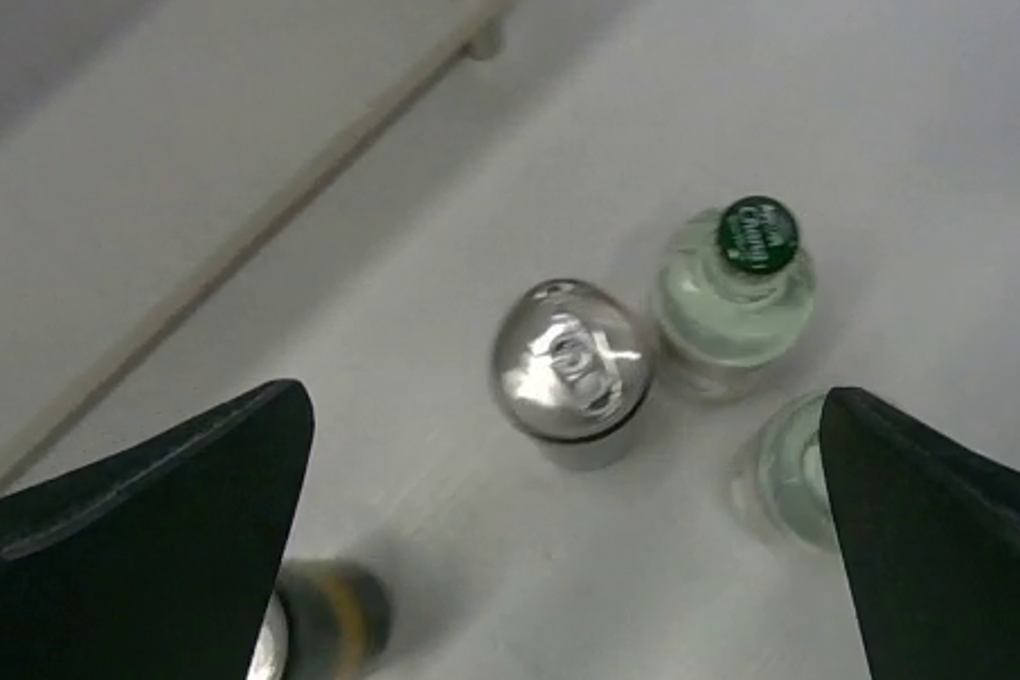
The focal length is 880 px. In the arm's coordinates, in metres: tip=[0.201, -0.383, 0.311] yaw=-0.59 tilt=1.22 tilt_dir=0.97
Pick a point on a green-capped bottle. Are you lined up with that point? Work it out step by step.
Green-capped bottle: at (732, 298)
Where the gripper would land if it went straight down: (569, 535)
Offset right in the picture ≈ 0.054 m
Offset up in the picture ≈ 0.066 m
Picture right, in the arm's axes = (cos(yaw), sin(yaw)) = (cos(-0.59), sin(-0.59)) = (0.831, -0.556)
Picture up, in the arm's axes = (-sin(yaw), cos(yaw)) = (0.556, 0.831)
Move = offset right × picture right + offset up × picture up = 0.054 × (0.831, -0.556) + 0.066 × (0.556, 0.831) = (0.082, 0.025) m
Target = tip + move = (0.201, -0.383) + (0.082, 0.025) = (0.283, -0.358) m
Length of the move = √(0.082² + 0.025²) = 0.086 m
Lined up (within 0.02 m)? 0.086 ≥ 0.02, so no
